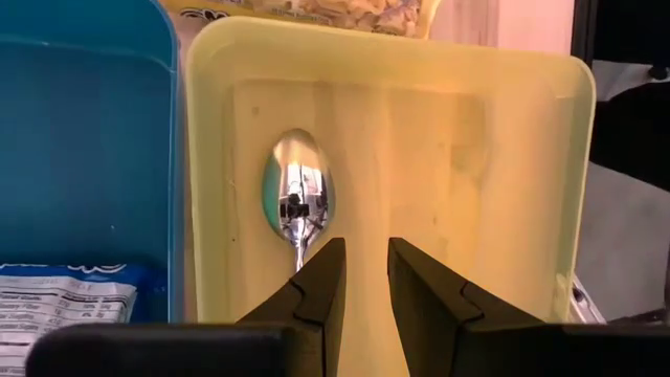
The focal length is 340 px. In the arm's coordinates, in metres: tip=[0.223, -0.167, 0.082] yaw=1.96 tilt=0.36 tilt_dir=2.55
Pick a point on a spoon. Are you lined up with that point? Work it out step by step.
Spoon: at (298, 199)
Spot straight below the gripper: (316, 208)
Offset right in the picture ≈ -0.010 m
Offset up in the picture ≈ 0.005 m
Picture right, in the arm's axes = (cos(yaw), sin(yaw)) = (cos(1.96), sin(1.96)) = (-0.379, 0.925)
Picture up, in the arm's axes = (-sin(yaw), cos(yaw)) = (-0.925, -0.379)
Move = offset right · picture right + offset up · picture up = -0.010 · (-0.379, 0.925) + 0.005 · (-0.925, -0.379) = (-0.001, -0.011) m
New position = tip + move = (0.223, -0.167) + (-0.001, -0.011) = (0.222, -0.178) m
Length of the move = √((-0.001)² + (-0.011)²) = 0.011 m
Lined up (within 0.02 m)? 0.011 < 0.02, so yes
